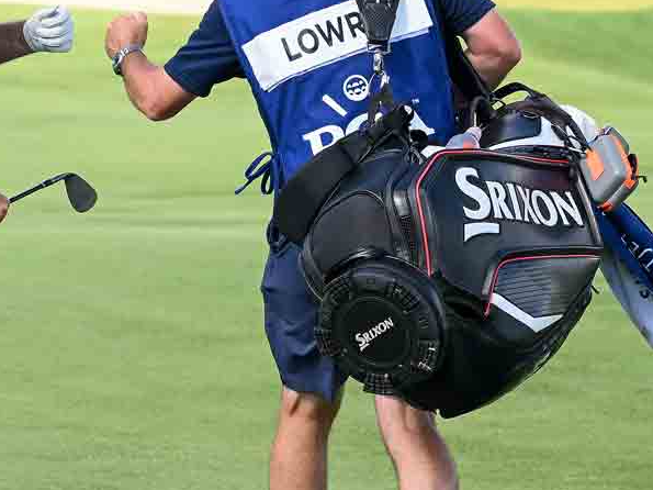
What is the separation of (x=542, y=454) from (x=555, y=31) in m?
36.6

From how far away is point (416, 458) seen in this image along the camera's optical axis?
11.9 meters

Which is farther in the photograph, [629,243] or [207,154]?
[207,154]

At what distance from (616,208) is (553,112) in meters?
0.30

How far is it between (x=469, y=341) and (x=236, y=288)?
12.7 m

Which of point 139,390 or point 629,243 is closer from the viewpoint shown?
point 629,243

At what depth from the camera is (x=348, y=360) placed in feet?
36.3

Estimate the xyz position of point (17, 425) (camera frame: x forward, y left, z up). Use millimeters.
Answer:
(17655, 1086, -634)

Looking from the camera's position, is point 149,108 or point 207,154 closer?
point 149,108

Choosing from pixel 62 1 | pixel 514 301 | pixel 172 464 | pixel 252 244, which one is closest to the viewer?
pixel 514 301

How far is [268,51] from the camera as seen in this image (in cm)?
1191

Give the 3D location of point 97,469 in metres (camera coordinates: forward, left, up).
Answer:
(16.42, 0.75, -0.73)

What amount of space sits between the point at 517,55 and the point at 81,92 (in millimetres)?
29563

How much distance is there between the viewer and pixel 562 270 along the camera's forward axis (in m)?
11.2

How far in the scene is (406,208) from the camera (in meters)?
11.0

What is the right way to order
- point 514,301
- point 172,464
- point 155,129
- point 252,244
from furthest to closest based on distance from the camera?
point 155,129, point 252,244, point 172,464, point 514,301

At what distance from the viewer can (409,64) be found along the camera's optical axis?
39.2ft

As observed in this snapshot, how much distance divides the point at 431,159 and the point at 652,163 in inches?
961

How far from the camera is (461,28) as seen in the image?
1216 cm

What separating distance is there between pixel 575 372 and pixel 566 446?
272 cm

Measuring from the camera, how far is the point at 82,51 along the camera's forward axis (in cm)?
4633

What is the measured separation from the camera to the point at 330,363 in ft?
39.3

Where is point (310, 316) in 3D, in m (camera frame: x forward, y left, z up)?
(11.90, 0.04, -0.17)
